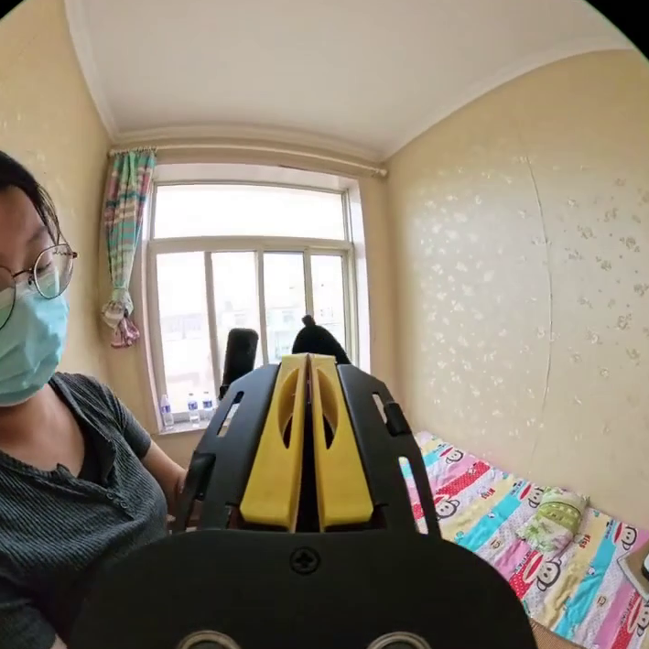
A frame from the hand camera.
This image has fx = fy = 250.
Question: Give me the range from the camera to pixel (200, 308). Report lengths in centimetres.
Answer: That's 181.8 cm.

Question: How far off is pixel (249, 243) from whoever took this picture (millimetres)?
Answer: Roughly 2002 mm.

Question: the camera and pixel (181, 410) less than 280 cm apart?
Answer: yep

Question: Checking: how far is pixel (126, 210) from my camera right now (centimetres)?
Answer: Depth: 128.2 cm.

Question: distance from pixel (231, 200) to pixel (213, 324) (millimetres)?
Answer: Close to 1085 mm.

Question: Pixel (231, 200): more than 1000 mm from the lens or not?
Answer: yep

